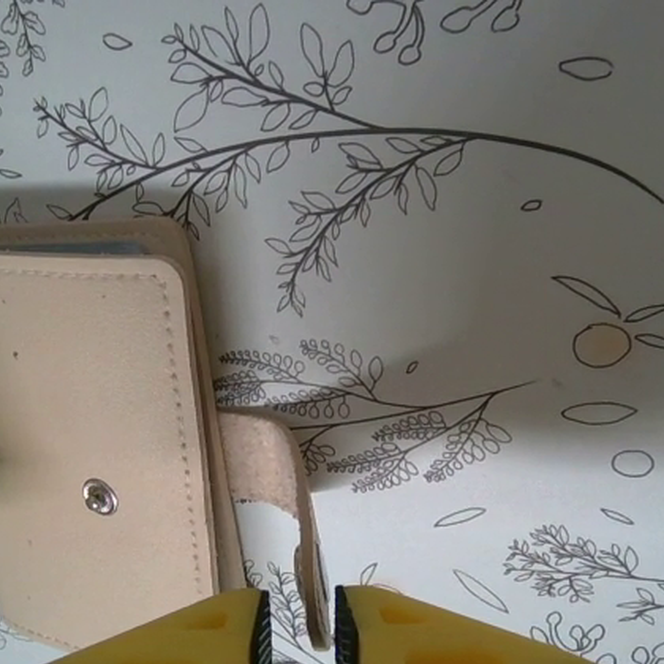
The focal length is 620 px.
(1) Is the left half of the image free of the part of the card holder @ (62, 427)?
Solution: no
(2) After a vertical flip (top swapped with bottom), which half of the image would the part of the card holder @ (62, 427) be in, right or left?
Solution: left
